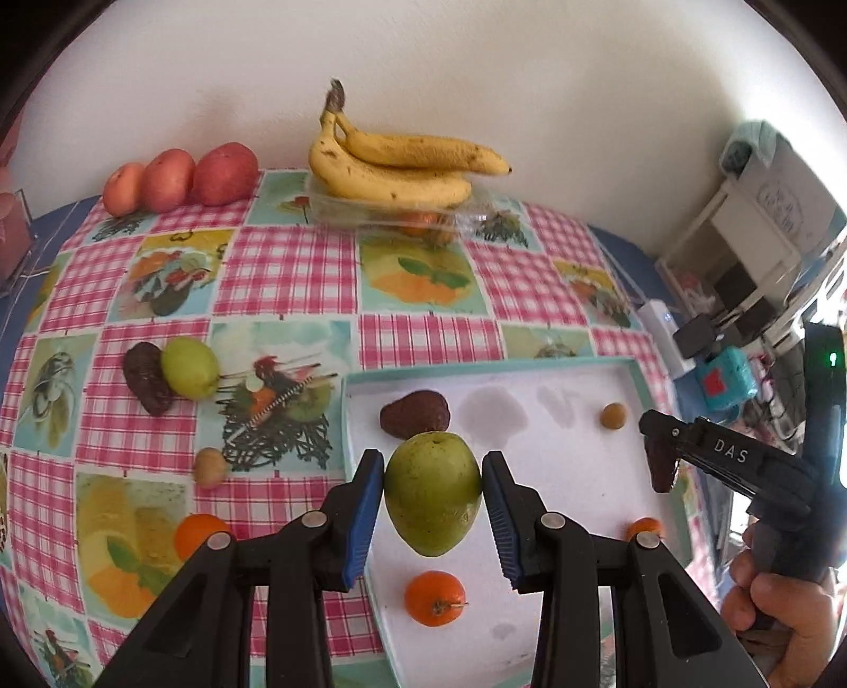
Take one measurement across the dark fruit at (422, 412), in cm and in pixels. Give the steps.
True size ≈ 4.5 cm
Endpoints: (379, 423), (448, 406)
Size in the image = √((448 - 379)² + (423 - 406)²) = 71 px
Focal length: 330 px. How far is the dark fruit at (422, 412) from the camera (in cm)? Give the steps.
Depth = focal length × true size / size in the image = 330 × 4.5 / 71 = 20.9 cm
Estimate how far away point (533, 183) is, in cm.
40.9
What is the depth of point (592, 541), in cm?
6.4
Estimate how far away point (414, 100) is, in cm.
28.7
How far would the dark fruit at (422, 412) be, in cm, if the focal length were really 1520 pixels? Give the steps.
Depth = focal length × true size / size in the image = 1520 × 4.5 / 71 = 96.3 cm
